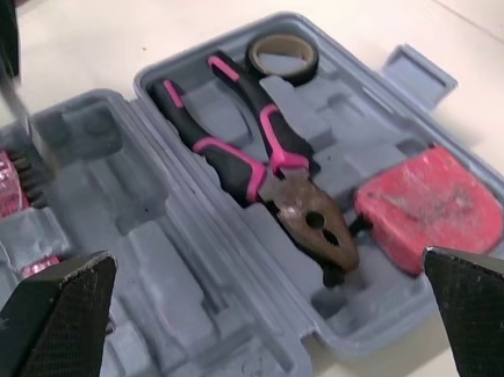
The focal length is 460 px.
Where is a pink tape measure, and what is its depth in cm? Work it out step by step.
Location: (429, 208)
Endpoints: (381, 246), (479, 182)
Size in pixels = √((479 - 381)² + (246 - 182)²) = 117 px
Actual size ≈ 5.6 cm
Depth = focal length · actual size / size in pixels = 460 · 5.6 / 117 = 22.0 cm
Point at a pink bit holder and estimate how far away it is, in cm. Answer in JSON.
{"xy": [2, 175], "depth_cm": 22.9}
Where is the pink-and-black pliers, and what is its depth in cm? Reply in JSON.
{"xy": [270, 175], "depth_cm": 22.7}
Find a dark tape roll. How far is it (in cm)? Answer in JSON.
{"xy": [283, 56], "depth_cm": 27.9}
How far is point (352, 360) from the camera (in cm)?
18.6
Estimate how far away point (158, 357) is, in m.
0.18
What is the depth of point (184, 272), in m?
0.20
